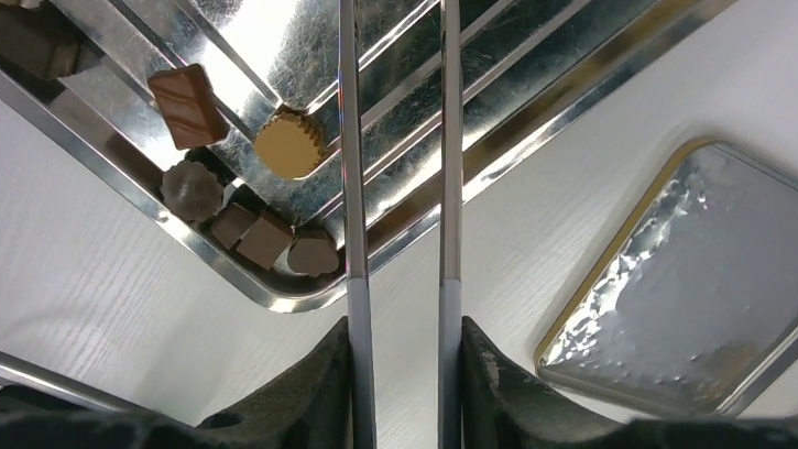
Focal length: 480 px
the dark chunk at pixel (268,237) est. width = 19 mm
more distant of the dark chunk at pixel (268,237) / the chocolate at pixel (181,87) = the dark chunk
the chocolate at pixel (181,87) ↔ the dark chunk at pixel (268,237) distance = 78 mm
